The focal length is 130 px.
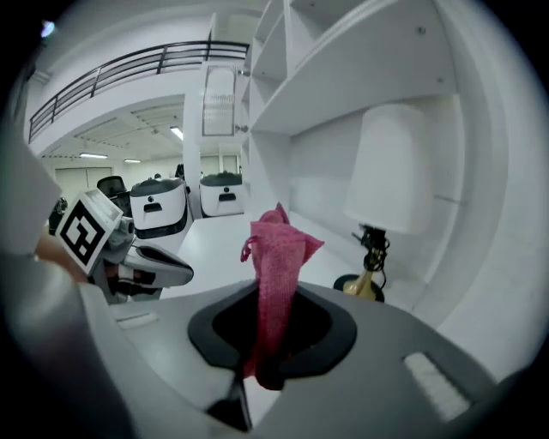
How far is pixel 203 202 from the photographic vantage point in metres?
1.199

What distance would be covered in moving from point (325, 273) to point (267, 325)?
0.343 m

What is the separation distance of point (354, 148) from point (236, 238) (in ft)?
1.943

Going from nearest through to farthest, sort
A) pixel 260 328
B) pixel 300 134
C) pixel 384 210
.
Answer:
pixel 260 328, pixel 384 210, pixel 300 134

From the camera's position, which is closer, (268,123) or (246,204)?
(268,123)

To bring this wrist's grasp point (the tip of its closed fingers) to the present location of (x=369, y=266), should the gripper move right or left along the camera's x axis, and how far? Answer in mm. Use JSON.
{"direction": "right", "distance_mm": 195}

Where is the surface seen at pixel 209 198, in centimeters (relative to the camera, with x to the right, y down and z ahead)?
(-65.3, -16.8, 117.0)

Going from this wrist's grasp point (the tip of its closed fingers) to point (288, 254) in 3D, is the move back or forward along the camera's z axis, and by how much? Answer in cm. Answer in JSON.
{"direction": "back", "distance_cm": 2.0}

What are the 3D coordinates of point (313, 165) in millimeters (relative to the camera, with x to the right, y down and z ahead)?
(167, -228, 559)

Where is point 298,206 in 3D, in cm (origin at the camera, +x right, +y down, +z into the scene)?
(11.7, -5.3, 71.2)

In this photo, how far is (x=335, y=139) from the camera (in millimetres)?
418

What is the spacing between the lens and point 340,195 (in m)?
0.450

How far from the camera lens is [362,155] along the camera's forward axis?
0.564 ft

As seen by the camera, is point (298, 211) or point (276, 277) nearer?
point (276, 277)

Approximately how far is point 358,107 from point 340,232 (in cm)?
42.5

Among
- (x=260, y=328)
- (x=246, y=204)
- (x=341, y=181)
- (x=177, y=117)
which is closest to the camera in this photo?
(x=260, y=328)

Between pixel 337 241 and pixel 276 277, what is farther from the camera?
pixel 337 241

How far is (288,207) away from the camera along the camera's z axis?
2.502 ft

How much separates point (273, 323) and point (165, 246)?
1320 millimetres

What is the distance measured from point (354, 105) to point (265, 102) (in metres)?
0.460

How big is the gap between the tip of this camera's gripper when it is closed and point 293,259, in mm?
36

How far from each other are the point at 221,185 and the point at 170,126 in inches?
124.09

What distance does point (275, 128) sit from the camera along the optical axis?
0.526m

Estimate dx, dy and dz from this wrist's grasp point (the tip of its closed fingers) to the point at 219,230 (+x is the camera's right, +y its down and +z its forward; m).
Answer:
(-0.305, 0.025, 0.556)

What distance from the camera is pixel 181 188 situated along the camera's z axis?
3.508 feet

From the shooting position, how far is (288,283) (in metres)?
0.080

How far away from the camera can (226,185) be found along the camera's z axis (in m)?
1.181
